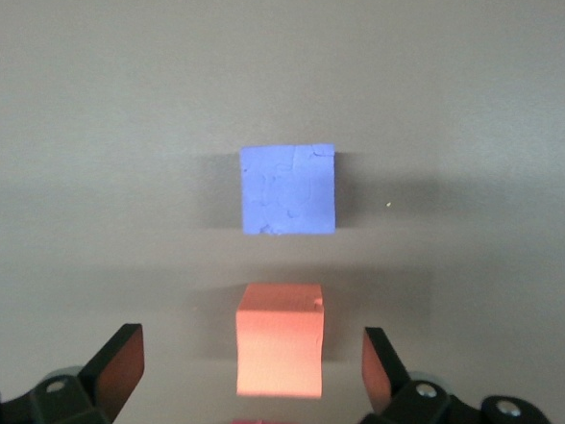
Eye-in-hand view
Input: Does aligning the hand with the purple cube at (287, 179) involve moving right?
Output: Yes.
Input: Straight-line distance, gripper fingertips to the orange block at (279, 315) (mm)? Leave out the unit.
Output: 91
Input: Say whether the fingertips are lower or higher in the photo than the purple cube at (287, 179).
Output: Lower.
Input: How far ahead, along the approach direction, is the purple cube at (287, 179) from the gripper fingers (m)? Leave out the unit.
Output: 0.087
